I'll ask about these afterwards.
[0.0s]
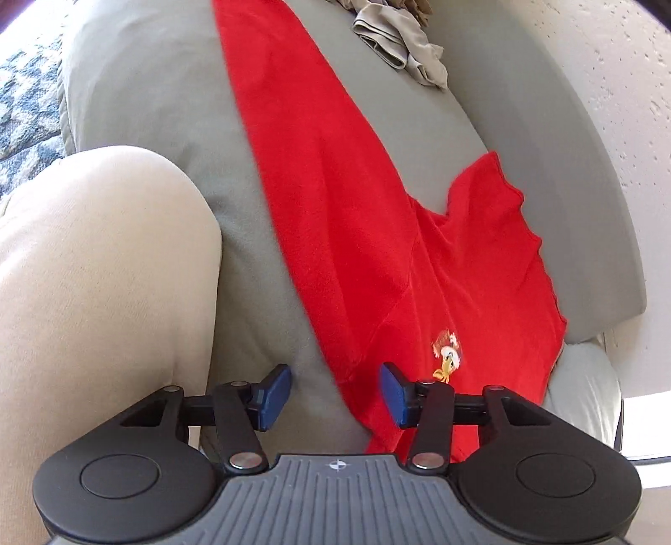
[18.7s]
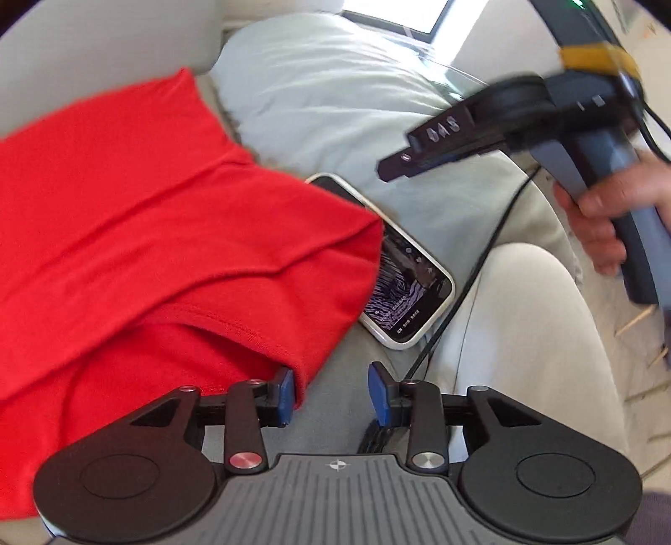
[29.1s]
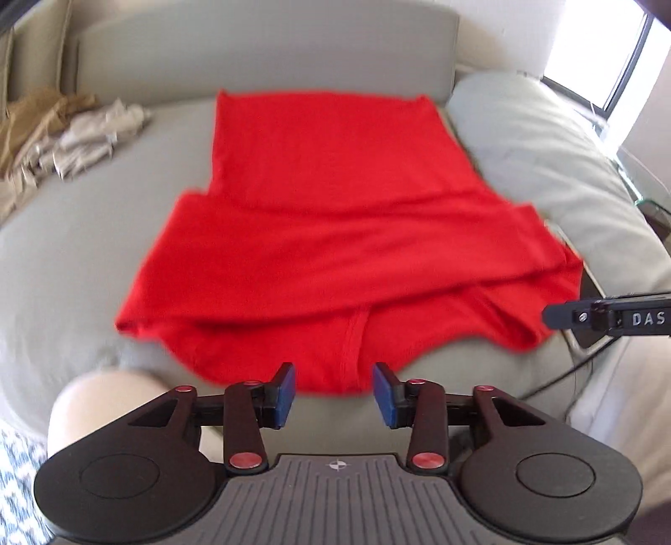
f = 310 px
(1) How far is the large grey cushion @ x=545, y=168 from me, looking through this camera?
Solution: Seen from the camera, the large grey cushion @ x=545, y=168 lies at a depth of 0.310 m.
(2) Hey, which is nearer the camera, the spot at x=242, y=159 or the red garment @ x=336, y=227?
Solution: Measured from the camera, the closer of the spot at x=242, y=159 and the red garment @ x=336, y=227 is the red garment @ x=336, y=227.
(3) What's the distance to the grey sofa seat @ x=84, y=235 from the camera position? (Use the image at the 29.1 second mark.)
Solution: Measured from the camera, the grey sofa seat @ x=84, y=235 is 0.211 m away.
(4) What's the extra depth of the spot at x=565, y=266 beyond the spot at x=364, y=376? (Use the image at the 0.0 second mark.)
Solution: From the viewpoint, the spot at x=565, y=266 is farther than the spot at x=364, y=376 by approximately 0.341 m.
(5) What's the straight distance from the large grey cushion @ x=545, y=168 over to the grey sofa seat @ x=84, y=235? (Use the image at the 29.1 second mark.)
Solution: The distance separating the large grey cushion @ x=545, y=168 and the grey sofa seat @ x=84, y=235 is roughly 0.519 m.
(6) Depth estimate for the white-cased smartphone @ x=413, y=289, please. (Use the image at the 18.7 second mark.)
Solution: The camera sees the white-cased smartphone @ x=413, y=289 at a depth of 0.247 m.
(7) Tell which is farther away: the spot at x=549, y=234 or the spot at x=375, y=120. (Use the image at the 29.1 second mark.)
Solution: Comparing the spot at x=375, y=120 and the spot at x=549, y=234, the more distant object is the spot at x=375, y=120.
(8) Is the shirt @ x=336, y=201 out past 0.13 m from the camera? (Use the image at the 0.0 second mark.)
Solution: yes
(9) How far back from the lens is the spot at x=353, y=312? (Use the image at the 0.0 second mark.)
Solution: From the lens, the spot at x=353, y=312 is about 0.175 m away.
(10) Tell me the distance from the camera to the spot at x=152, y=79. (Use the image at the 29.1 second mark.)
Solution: From where the picture was taken, the spot at x=152, y=79 is about 0.353 m away.
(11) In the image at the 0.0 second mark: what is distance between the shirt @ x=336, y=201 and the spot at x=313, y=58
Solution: In the real scene, the shirt @ x=336, y=201 and the spot at x=313, y=58 are separated by 0.157 m, point to point.
